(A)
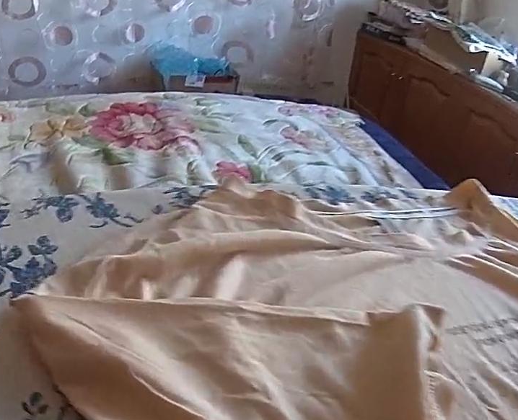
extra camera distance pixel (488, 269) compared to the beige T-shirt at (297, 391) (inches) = 5
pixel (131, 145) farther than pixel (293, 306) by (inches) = 29
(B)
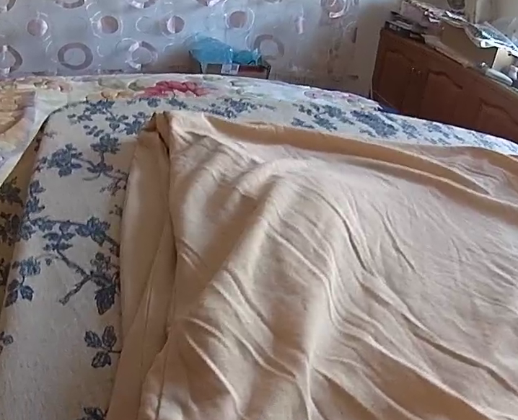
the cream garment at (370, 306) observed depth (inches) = 8
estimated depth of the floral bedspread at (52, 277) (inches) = 8
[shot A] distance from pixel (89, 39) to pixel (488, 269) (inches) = 71
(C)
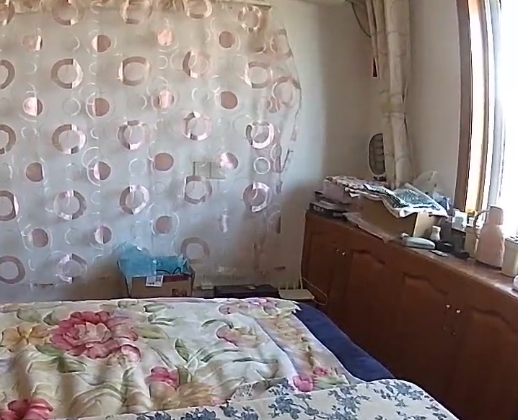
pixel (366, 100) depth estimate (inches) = 101
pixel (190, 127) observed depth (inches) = 84
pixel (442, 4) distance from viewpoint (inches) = 78
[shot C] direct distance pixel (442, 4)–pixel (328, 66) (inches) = 31
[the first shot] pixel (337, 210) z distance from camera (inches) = 13
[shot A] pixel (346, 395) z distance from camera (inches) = 7
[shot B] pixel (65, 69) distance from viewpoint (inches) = 74
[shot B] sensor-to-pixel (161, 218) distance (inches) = 10
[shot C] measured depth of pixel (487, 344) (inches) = 54
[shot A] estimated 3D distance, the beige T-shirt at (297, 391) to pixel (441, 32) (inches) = 74
